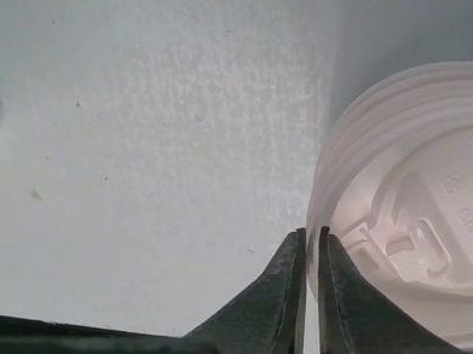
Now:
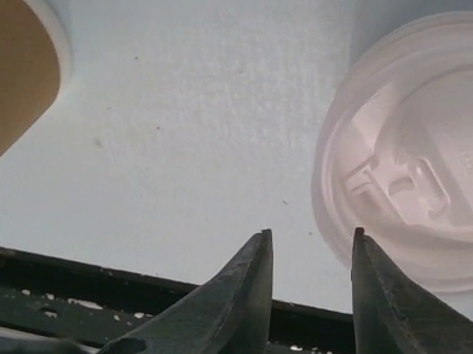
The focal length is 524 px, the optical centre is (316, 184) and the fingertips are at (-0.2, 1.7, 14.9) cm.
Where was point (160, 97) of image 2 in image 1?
[107, 146]
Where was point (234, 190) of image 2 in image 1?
[194, 240]
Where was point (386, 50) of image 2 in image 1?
[382, 108]
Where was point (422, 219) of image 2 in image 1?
[421, 277]
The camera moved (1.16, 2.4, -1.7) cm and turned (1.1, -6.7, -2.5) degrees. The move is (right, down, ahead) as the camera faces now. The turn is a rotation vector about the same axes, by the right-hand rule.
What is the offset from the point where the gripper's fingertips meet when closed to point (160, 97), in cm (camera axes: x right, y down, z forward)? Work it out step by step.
In image 1: (107, 146)
Lens distortion: small
Corrected for the turn = (107, 146) rotated by (-1.1, 6.7, 2.5) degrees = (177, 150)
Parallax in y = 150 - 97 = 53 px
Pixels from centre = 150 - 184 = -34 px
Depth = (focal length * move down - pixels from centre * move ahead) / parallax = (524 * 2.4 - (-34) * (-1.7)) / 53 = (1257.6 - 57.8) / 53 = 1199.8 / 53 = 22.6 cm
Right of the camera = (x - centre x) * depth / focal length = (160 - 316) * 22.6 / 524 = -6.7 cm
Down from the camera = (y - centre y) * depth / focal length = (97 - 184) * 22.6 / 524 = -3.8 cm
From the fingertips = (right, down, depth) - fingertips = (-6.7, -3.8, 22.6) - (-0.2, 1.7, 14.9) = (-6.5, -5.5, 7.7) cm
Between the fingers? no
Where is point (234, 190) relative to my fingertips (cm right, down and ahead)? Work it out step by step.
In image 1: (194, 240)
Lens distortion: small
Corrected for the turn = (194, 240) rotated by (-1.1, 6.7, 2.5) degrees = (254, 245)
Parallax in y = 245 - 190 = 55 px
Pixels from centre = 245 - 184 = 61 px
Depth = (focal length * move down - pixels from centre * move ahead) / parallax = (524 * 2.4 - 61 * (-1.7)) / 55 = (1257.6 - (-103.7)) / 55 = 1361.3 / 55 = 24.8 cm
Right of the camera = (x - centre x) * depth / focal length = (234 - 316) * 24.8 / 524 = -3.9 cm
Down from the camera = (y - centre y) * depth / focal length = (190 - 184) * 24.8 / 524 = 0.3 cm
From the fingertips = (right, down, depth) - fingertips = (-3.9, 0.3, 24.8) - (-0.2, 1.7, 14.9) = (-3.7, -1.4, 9.9) cm
Between the fingers? no
